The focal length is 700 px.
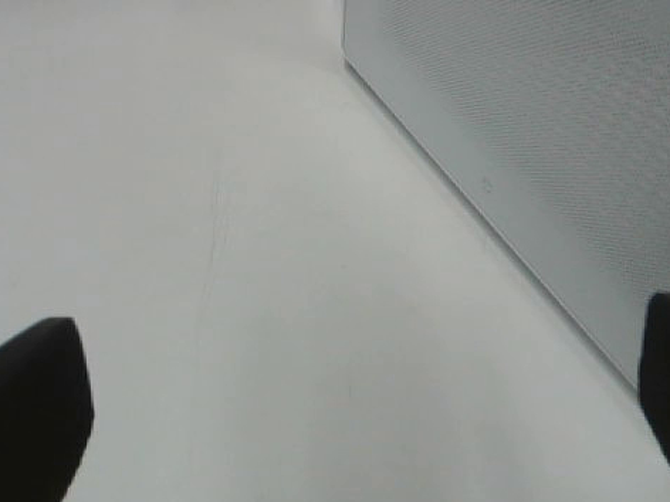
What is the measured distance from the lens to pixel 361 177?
47.5 cm

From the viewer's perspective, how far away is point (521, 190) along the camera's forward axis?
1.306ft

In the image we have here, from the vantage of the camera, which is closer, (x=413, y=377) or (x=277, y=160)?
(x=413, y=377)

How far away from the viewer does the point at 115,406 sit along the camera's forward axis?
0.380m

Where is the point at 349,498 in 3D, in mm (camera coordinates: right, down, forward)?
(8, 119, 354)

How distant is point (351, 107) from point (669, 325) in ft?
1.392

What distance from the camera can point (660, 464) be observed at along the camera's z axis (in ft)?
1.197

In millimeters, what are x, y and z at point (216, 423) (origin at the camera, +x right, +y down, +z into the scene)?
(-60, 88, 375)

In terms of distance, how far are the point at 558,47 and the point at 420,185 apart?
0.545 ft

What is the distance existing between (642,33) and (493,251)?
191 mm

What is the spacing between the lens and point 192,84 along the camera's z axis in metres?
0.527

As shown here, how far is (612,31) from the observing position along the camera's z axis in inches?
11.32

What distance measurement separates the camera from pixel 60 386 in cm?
11.5

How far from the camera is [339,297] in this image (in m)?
0.420

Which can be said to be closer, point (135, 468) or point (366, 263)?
point (135, 468)

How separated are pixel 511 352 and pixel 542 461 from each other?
0.061 meters

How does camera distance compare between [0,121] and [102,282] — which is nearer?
[102,282]

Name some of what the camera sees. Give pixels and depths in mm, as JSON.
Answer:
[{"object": "door", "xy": [586, 116], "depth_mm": 324}]
